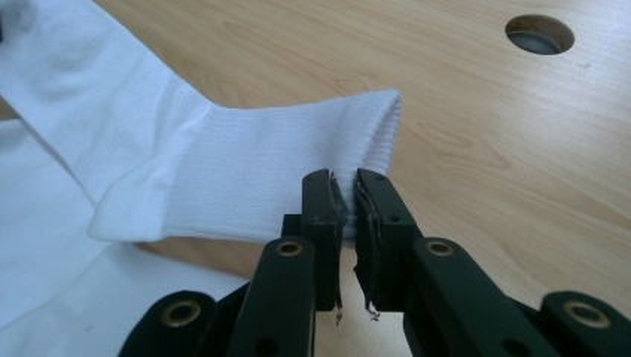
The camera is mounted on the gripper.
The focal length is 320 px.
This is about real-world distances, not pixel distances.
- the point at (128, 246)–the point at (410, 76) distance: 218 mm
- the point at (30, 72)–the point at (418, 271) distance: 259 mm
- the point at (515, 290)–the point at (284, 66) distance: 212 mm
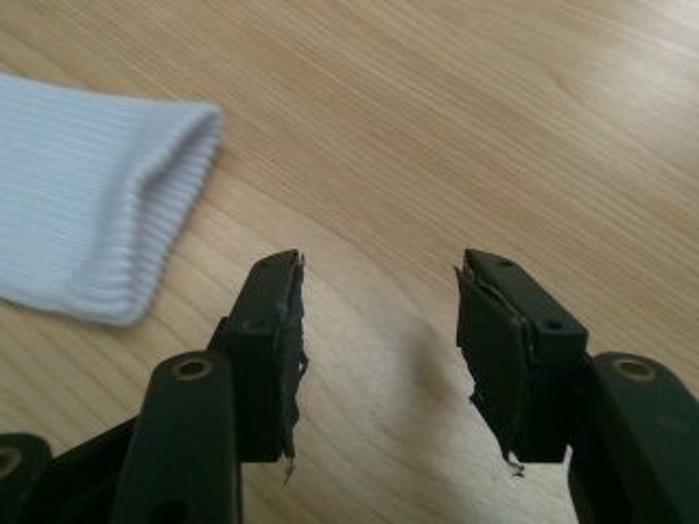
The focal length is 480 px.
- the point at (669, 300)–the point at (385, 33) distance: 130 mm
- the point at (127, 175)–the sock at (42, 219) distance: 32 mm
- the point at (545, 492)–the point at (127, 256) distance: 120 mm
